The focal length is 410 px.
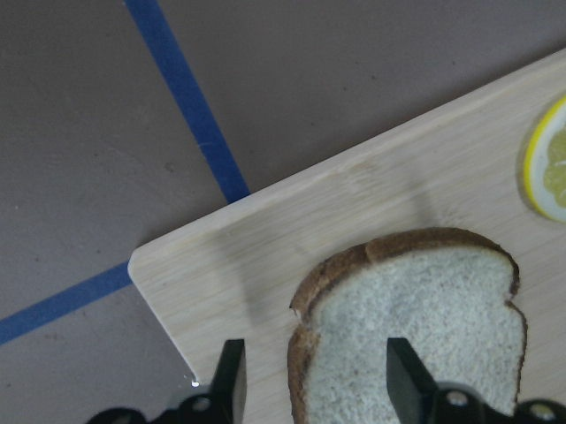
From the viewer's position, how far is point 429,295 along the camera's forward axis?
16.3 cm

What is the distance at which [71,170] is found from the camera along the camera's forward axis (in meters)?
0.151

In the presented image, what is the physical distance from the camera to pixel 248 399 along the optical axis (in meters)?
0.181

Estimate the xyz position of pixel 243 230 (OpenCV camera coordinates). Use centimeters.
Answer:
(-1.7, 0.8, 15.5)

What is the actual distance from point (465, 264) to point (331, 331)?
0.059 metres

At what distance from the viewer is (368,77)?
15.9cm

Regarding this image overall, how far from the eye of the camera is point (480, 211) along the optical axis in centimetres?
16.9

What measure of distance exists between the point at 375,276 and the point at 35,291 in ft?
0.442

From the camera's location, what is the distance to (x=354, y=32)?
0.153m

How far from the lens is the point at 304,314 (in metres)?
0.157

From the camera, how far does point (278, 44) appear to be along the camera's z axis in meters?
0.150

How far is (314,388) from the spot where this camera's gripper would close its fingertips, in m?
0.018

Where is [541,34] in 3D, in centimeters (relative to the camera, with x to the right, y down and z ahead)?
(10.3, -7.2, 16.6)

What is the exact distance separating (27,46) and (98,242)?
7.3 cm

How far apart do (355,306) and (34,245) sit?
12.7 cm

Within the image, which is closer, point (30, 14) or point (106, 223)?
point (30, 14)

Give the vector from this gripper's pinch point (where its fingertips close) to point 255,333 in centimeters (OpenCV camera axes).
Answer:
(-2.5, -0.8, 1.1)

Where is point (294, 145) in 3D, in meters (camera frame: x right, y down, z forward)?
(0.002, -0.025, 0.163)

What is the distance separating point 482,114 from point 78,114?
0.149m

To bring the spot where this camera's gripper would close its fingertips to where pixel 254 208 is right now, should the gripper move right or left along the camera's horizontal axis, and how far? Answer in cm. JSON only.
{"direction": "left", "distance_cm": 2.4}

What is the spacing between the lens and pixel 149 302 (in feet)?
0.516

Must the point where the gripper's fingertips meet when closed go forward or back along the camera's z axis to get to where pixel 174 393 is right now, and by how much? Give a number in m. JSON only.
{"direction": "forward", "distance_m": 0.026}

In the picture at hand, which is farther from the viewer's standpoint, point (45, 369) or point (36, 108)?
point (45, 369)

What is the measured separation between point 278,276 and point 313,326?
0.024 meters

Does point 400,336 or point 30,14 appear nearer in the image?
point 30,14
